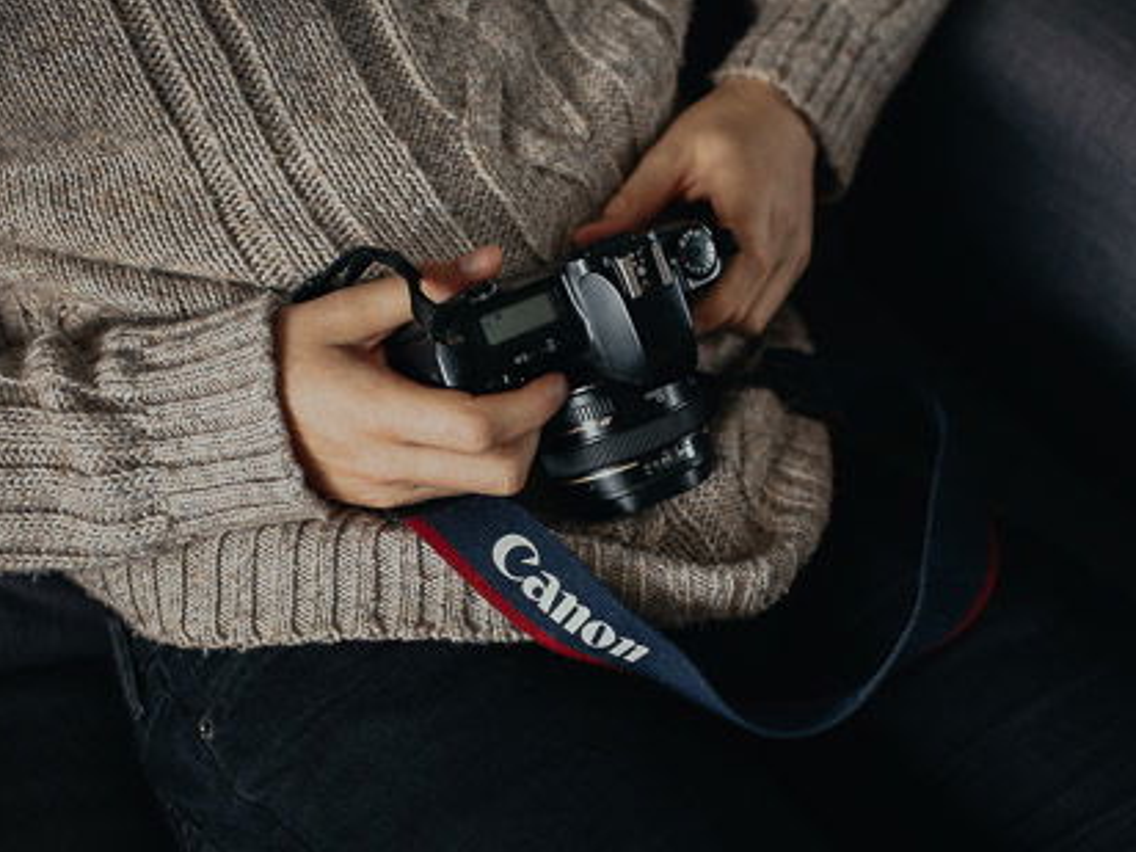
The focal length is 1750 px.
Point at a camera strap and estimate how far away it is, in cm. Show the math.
Position in the image: (839, 594)
Edge pixels: (403, 516), (994, 577)
Size in pixels = √((994 - 403)² + (577 - 516)²) = 594 px
Physical size ≈ 26.9 cm
Depth = focal length · physical size / size in pixels = 1750 · 26.9 / 594 = 79.3 cm
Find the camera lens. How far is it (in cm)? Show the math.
Position in the image: (627, 445)
Edge pixels: (544, 470), (707, 423)
Size in pixels = √((707 - 544)² + (470 - 423)²) = 170 px
Physical size ≈ 6.8 cm
Depth = focal length · physical size / size in pixels = 1750 · 6.8 / 170 = 70.0 cm
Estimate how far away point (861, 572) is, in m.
0.817
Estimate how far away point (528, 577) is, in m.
0.697
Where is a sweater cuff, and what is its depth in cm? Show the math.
Position in the image: (210, 420)
Edge pixels: (175, 321), (249, 525)
Size in pixels = √((249 - 175)² + (525 - 321)²) = 217 px
Physical size ≈ 8.4 cm
Depth = focal length · physical size / size in pixels = 1750 · 8.4 / 217 = 67.7 cm
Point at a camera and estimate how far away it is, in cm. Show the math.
Position in the image: (599, 362)
Edge pixels: (403, 326), (712, 395)
Size in pixels = √((712 - 403)² + (395 - 326)²) = 317 px
Physical size ≈ 12.3 cm
Depth = focal length · physical size / size in pixels = 1750 · 12.3 / 317 = 67.9 cm
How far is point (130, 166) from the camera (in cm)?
68.5
